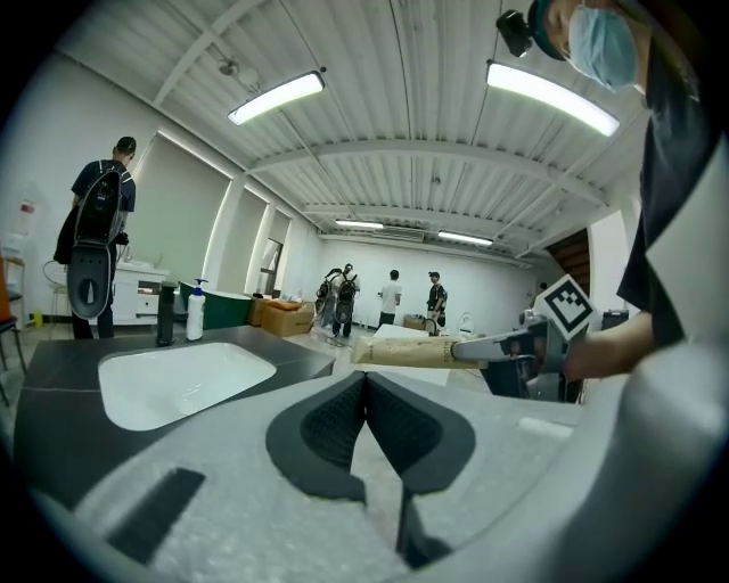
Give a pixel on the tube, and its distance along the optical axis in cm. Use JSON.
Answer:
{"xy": [404, 351], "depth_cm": 23.3}

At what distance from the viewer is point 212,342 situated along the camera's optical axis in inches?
18.53

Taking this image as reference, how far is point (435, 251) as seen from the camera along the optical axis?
4436 millimetres

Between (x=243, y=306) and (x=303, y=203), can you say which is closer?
(x=243, y=306)

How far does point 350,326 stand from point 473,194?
11.493 ft

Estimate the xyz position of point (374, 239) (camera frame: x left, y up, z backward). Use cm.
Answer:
(-25.6, 134.7, -469.1)

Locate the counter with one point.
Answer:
(57, 364)

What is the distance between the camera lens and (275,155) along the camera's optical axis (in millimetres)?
2269

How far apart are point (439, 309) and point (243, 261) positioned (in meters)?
4.438

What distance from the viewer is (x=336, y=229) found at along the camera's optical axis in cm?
495.5

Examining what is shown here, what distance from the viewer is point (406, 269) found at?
468.8cm

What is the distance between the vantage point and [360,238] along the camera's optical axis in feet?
15.674

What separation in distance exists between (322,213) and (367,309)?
2810mm

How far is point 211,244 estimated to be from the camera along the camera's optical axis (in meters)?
2.358

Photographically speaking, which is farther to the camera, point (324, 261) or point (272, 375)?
point (324, 261)

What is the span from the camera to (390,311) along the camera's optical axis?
134.58 inches

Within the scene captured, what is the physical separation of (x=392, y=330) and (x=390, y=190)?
2.523 metres

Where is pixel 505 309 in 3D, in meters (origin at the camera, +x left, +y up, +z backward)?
(-3.916, -0.597, -4.022)

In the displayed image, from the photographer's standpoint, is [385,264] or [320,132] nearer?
[320,132]
